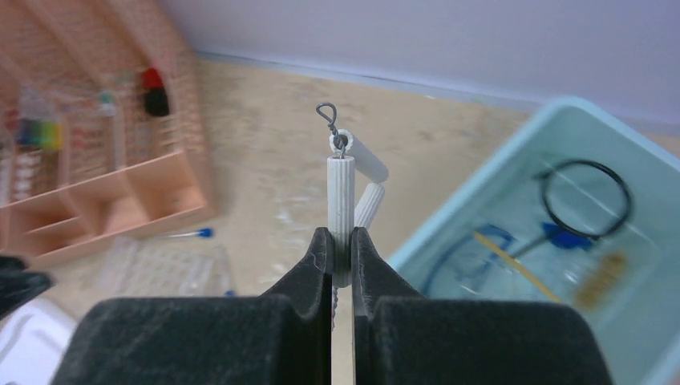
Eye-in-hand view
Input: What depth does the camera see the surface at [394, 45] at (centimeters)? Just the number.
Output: 49.7
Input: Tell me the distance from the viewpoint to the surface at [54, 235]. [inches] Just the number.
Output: 19.2
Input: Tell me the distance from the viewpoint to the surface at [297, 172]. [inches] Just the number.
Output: 20.4
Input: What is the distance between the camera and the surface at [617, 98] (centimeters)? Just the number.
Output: 48.4
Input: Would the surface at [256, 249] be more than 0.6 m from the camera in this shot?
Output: No
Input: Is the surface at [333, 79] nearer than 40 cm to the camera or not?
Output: No
